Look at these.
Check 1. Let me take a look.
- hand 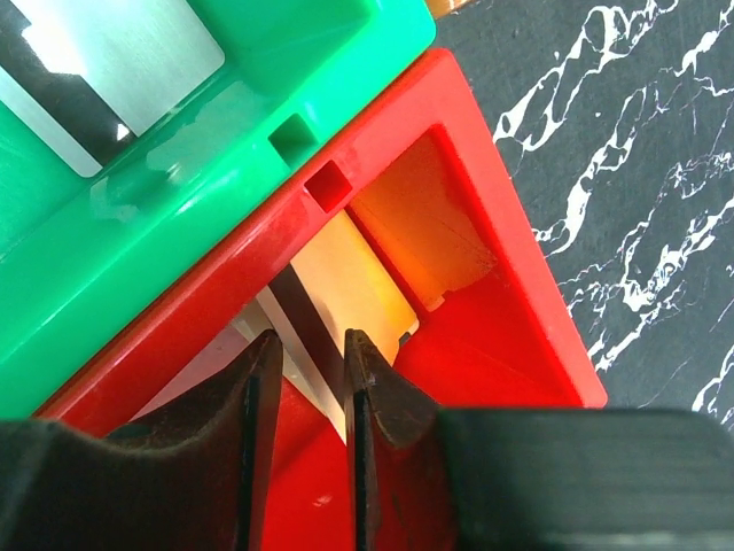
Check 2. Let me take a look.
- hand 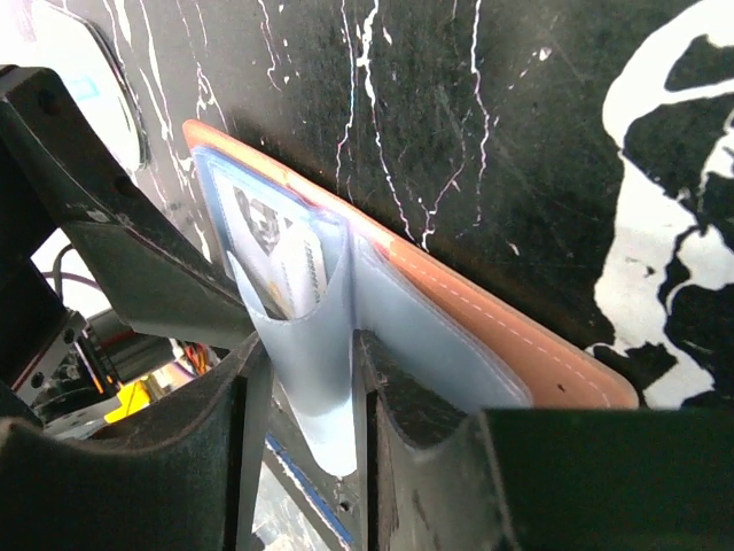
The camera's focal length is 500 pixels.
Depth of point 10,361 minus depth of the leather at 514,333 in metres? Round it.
0.06 m
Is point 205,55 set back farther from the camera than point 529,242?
Yep
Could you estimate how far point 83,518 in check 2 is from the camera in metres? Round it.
0.05 m
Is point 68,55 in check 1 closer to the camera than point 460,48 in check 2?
Nope
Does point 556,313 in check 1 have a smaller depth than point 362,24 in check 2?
Nope
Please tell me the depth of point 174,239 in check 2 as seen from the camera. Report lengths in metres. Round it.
0.16 m
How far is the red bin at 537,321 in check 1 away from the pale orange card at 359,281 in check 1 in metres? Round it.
0.07 m
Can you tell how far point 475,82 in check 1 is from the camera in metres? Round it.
0.19 m
